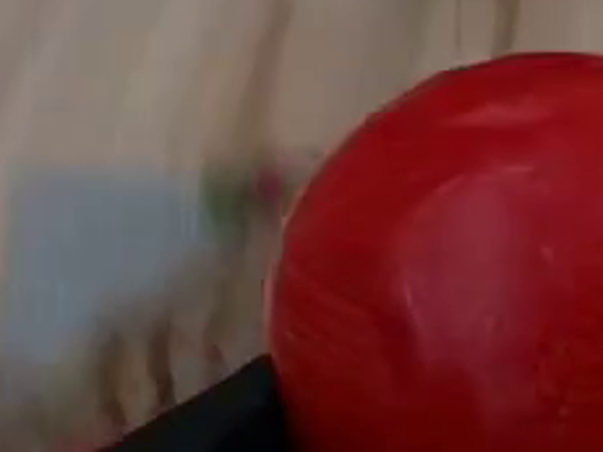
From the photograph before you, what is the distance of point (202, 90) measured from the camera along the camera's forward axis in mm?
524

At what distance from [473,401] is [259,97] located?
45.5cm

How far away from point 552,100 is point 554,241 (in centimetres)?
1.6

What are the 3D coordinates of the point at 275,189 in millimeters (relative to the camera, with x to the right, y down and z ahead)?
(-13, -21, 503)

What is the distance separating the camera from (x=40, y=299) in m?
0.468

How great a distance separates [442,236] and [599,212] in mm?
16

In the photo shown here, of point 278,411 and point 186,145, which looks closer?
point 278,411

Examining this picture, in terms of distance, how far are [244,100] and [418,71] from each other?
0.110m

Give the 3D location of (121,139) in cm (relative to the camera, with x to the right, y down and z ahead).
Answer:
(-9.6, -4.8, 50.7)

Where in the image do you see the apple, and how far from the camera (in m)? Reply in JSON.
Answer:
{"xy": [319, 429], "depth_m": 0.093}

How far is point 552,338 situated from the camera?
7.9 cm

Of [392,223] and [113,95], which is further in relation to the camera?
[113,95]

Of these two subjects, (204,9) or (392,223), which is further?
(204,9)

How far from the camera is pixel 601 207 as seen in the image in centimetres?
7.9

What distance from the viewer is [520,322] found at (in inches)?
3.16

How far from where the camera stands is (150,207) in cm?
49.4

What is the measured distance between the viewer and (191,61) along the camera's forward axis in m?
0.530

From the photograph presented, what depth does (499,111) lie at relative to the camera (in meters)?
0.087
